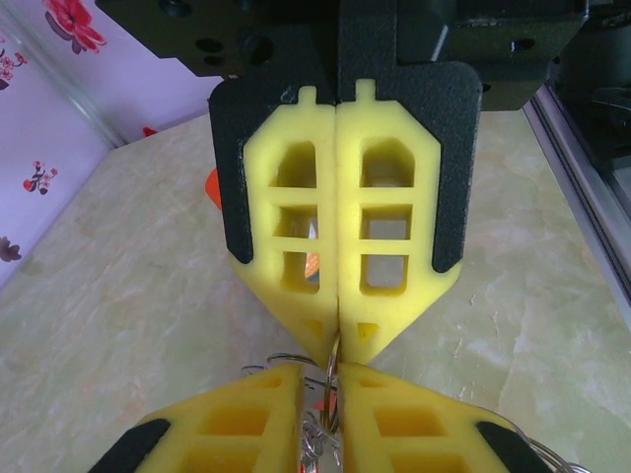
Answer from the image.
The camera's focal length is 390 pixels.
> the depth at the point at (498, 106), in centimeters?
~12.0 cm.
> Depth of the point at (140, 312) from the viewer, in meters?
~0.391 m.
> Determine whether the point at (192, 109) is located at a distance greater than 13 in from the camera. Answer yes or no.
Yes.
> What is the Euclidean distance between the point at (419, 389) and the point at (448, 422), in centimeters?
~1.2 cm.
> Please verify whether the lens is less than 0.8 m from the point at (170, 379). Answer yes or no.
Yes.
